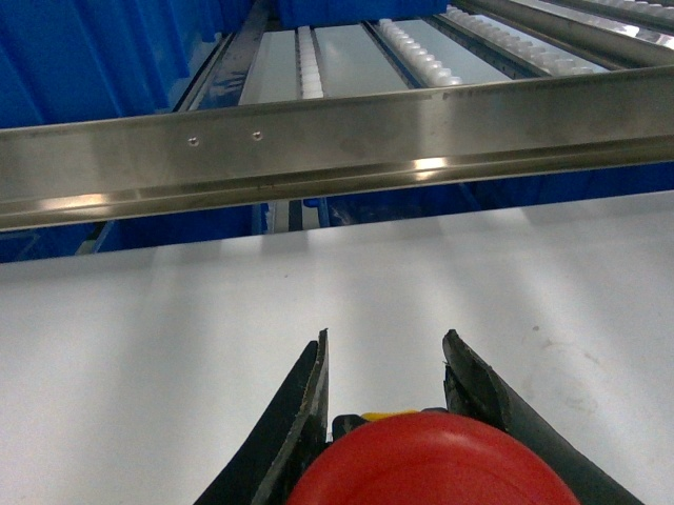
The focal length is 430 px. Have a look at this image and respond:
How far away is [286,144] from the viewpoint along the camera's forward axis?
0.38m

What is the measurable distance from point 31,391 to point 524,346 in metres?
0.45

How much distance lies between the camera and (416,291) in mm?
440

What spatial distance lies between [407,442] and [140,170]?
1.273ft

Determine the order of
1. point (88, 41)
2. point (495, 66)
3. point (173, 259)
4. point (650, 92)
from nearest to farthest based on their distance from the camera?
point (88, 41) < point (650, 92) < point (173, 259) < point (495, 66)

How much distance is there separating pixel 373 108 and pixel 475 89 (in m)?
0.09

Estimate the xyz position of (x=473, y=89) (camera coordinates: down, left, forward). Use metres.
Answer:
(-0.148, -0.108, 0.364)

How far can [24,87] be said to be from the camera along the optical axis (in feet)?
1.13

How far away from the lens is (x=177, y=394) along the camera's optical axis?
1.227ft

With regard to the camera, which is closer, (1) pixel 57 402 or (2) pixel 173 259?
(1) pixel 57 402

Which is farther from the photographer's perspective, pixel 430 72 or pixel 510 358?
pixel 430 72

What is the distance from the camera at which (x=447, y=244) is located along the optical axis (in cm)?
48.4

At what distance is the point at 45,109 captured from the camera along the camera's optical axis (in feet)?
1.18

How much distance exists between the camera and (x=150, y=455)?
33.8 cm

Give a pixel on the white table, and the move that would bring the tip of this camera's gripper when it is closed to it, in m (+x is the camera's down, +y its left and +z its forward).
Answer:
[159,348], offset (0.059, 0.186, 0.305)

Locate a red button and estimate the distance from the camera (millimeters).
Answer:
(437, 463), 58 millimeters

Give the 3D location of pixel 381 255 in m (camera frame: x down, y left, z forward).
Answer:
(-0.008, -0.039, 0.476)

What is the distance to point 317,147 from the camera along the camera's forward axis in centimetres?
38.6

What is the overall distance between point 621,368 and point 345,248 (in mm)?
288
